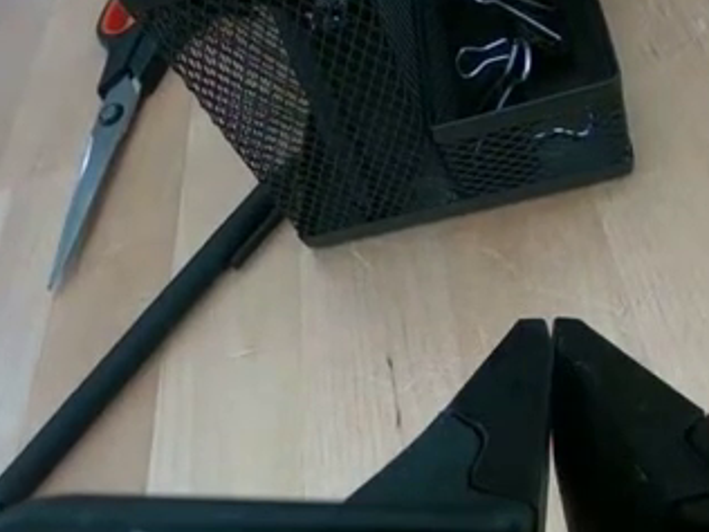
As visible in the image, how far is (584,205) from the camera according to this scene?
201 millimetres

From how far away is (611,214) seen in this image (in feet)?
0.641

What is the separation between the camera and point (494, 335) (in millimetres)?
191

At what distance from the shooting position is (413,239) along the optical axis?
220 mm

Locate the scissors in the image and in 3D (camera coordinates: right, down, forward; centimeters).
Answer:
(97, 156), at (-9.9, -4.3, 29.8)

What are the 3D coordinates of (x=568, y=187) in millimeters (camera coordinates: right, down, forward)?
(62, -23, 203)

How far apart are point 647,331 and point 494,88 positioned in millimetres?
92

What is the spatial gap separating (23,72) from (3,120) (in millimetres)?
32

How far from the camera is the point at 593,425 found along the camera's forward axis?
74 mm

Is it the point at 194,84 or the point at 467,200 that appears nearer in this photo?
the point at 194,84

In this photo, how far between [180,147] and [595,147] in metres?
0.165

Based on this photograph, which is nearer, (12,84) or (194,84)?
(194,84)

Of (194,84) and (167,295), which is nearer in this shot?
(194,84)

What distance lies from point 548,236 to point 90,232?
171mm

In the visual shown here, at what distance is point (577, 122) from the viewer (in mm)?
188

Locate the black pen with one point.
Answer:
[133, 358]

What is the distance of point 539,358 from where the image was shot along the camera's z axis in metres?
0.087

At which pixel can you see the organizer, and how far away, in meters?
(344, 66), 0.178 meters

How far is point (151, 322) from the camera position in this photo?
236 mm

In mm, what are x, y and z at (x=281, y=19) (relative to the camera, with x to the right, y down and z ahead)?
(-16, -57, 168)
